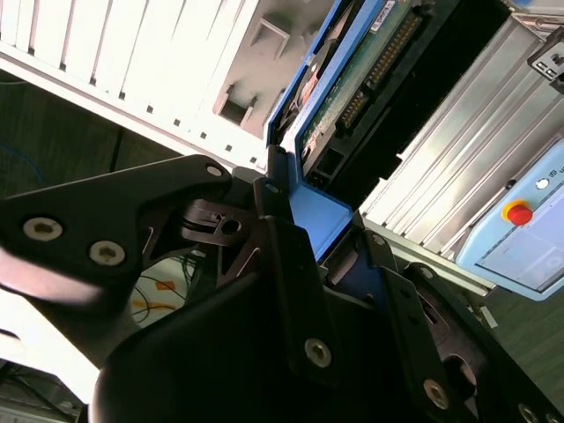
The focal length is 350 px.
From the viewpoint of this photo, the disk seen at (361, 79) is 12.1 centimetres away.
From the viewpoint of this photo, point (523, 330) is 190.7 centimetres away.
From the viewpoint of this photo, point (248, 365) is 6.5 centimetres away.
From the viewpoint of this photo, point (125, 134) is 135.3 centimetres away.
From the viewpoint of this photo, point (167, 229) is 10.3 centimetres away.
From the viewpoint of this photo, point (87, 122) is 133.3 centimetres away.
